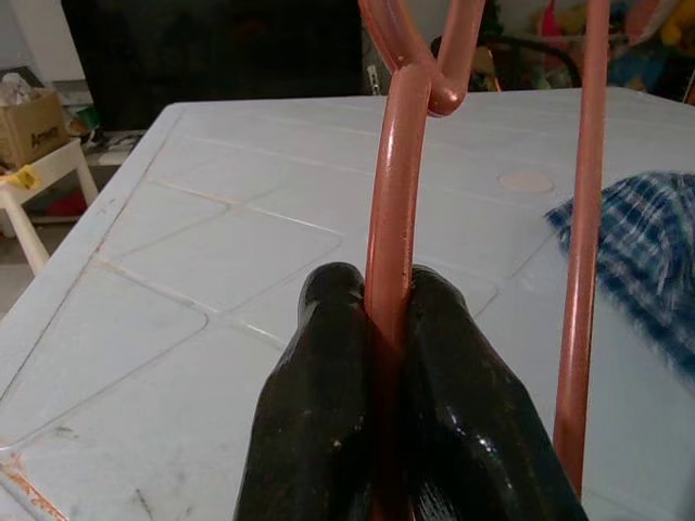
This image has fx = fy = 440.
### Work out how far point [532, 406] is from the camera's viewpoint. Give it in cm. Tell me briefly.
Roughly 6.2 centimetres from the viewpoint.

### Depth difference? point [135, 180] vs. point [163, 274]. Give it in cm. Answer in a sentence.
Point [135, 180] is farther by 13.9 centimetres.

### Say how far point [287, 214] is from point [532, 406]. Give it in cm. Tell me briefly.
Close to 31.0 centimetres.

### Find the distance between point [620, 271] and the camera. Give it in cm. Tell me briefly.
Roughly 27.4 centimetres.

### What's the 3D distance point [468, 202] to point [163, 274]? Give it in cm. Tell me briefly.
roughly 24.3 centimetres

### What depth does the camera see point [287, 214] at? Give it in cm. Tell me briefly.
Roughly 35.6 centimetres from the viewpoint.

### Compute the depth of point [125, 494] in camera coordinates. Give it in cm. Answer in a sentence.
I'd estimate 16.3 centimetres.

